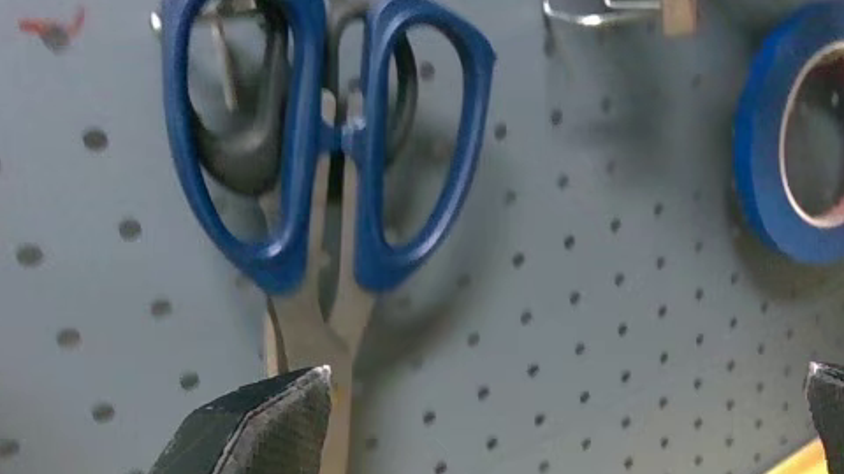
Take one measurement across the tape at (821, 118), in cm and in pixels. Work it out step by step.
Actual size ≈ 11.6 cm
Edges: (806, 262), (835, 1)
Size in pixels = √((835 − 806)² + (262 − 1)²) = 263 px
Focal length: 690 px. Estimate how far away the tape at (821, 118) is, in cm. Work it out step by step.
Distance = focal length × actual size ÷ size in pixels = 690 × 11.6 ÷ 263 = 30.4 cm
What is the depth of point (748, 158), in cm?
29.1
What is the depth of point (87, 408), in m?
0.201
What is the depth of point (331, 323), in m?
0.190
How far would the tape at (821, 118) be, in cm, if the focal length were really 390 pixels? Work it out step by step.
Distance = focal length × actual size ÷ size in pixels = 390 × 11.6 ÷ 263 = 17.2 cm
